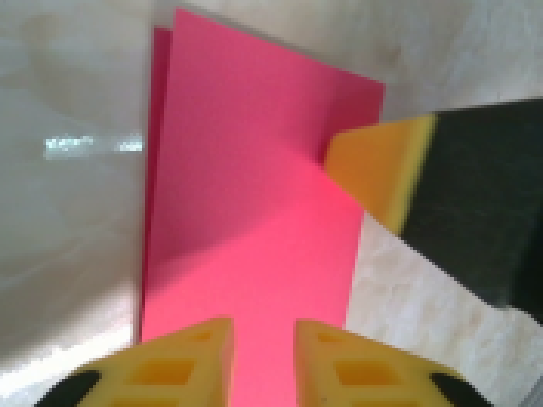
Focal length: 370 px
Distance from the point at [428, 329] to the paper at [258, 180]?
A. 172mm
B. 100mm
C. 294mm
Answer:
A
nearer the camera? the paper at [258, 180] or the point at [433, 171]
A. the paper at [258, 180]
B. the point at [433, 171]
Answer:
B
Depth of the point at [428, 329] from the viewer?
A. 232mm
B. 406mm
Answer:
A
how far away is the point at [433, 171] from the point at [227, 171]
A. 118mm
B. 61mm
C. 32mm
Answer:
B
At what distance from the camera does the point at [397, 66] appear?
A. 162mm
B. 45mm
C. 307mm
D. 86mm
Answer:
A
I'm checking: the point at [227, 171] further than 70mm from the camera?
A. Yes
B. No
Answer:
A
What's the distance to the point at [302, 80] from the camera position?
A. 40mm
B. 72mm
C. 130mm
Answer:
C
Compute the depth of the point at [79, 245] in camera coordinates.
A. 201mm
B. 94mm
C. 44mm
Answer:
B
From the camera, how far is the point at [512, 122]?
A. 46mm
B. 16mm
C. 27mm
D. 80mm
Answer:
D
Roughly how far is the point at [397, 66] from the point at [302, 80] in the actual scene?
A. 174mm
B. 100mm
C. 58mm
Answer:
C
